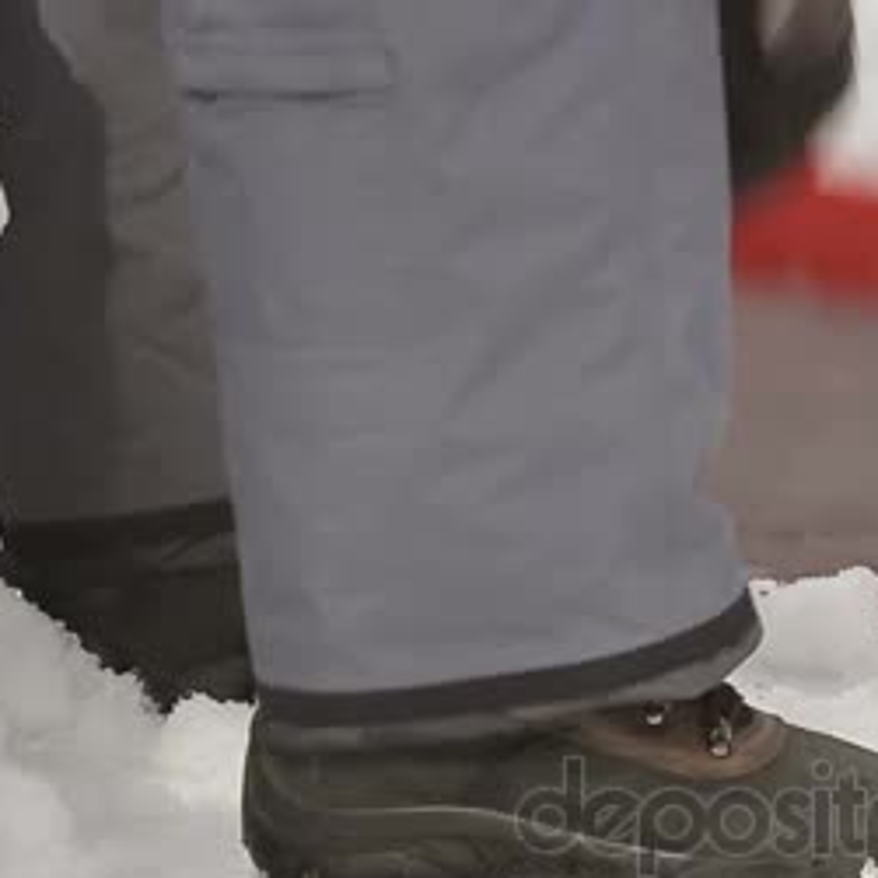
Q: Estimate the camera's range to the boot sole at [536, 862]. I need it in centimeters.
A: Somewhere near 171.4 centimeters.
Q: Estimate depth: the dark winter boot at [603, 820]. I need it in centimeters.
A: The camera is 170.7 centimeters from the dark winter boot at [603, 820].
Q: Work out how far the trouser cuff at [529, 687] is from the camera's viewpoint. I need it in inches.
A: 65.3 inches, roughly.
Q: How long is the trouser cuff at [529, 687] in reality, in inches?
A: Looks like 8.4 inches.
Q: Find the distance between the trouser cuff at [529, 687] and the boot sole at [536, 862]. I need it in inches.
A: Somewhere around 3.8 inches.
